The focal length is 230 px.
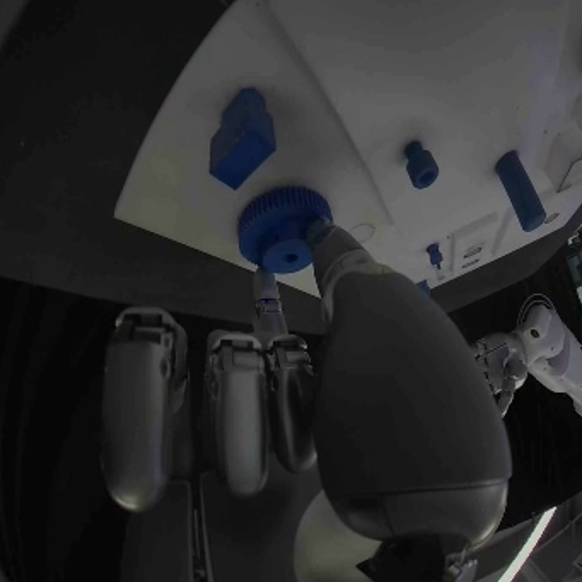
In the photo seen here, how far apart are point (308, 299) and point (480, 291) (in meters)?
0.499

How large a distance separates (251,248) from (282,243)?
2.2cm

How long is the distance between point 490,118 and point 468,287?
1.440 ft

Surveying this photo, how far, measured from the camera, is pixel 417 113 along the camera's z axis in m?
0.074

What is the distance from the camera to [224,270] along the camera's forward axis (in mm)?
190

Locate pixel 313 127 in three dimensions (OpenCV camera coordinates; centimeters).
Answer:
(0.9, -5.8, 9.1)

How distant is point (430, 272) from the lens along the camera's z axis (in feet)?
0.906

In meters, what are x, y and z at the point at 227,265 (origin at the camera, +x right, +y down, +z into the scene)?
(-0.052, -0.017, 0.185)

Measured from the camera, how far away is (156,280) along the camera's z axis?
0.179 meters

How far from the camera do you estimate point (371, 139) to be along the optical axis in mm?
84

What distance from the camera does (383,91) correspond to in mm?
67

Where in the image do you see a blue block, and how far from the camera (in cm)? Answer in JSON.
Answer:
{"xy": [241, 137], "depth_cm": 6.4}

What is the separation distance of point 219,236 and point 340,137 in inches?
3.48

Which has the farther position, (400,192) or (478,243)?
(478,243)

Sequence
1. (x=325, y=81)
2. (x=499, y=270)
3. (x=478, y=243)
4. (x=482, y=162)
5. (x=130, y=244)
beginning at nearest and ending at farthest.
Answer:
(x=325, y=81) < (x=482, y=162) < (x=130, y=244) < (x=478, y=243) < (x=499, y=270)

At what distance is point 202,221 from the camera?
0.128m

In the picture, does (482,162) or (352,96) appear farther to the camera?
(482,162)

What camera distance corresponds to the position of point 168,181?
9.9cm
